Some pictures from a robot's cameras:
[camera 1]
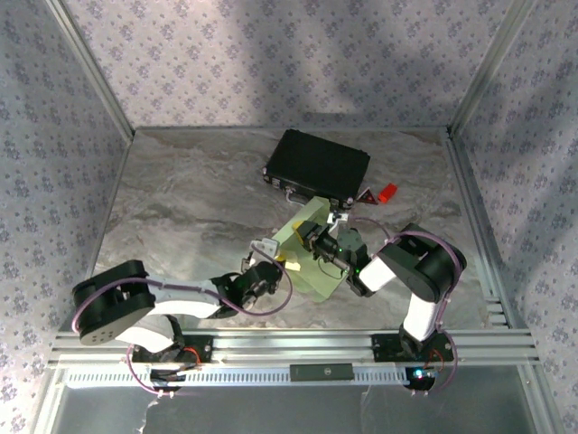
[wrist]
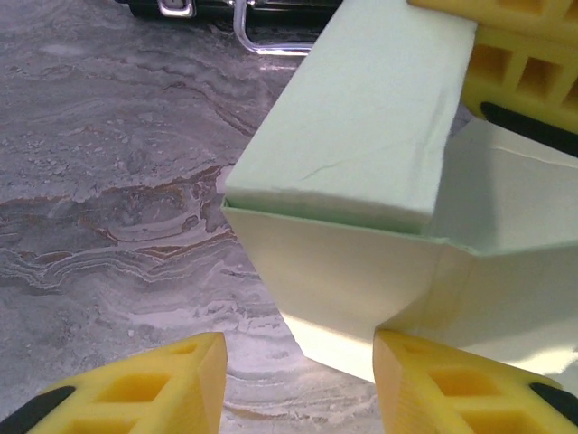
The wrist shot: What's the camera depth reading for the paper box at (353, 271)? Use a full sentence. The camera is separated from the paper box at (353, 271) by 71 mm.
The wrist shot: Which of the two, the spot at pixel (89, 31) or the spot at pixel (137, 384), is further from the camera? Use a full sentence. Checking the spot at pixel (89, 31) against the spot at pixel (137, 384), the farther from the camera turns out to be the spot at pixel (89, 31).
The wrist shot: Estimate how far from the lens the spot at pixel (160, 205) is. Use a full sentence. The photo places the spot at pixel (160, 205) at a depth of 183 mm.
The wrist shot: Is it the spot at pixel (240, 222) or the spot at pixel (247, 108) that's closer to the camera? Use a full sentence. Between the spot at pixel (240, 222) and the spot at pixel (247, 108), the one more in the foreground is the spot at pixel (240, 222).
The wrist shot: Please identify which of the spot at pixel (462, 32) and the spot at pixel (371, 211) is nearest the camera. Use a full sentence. Of the spot at pixel (462, 32) and the spot at pixel (371, 211), nearest the camera position is the spot at pixel (371, 211).
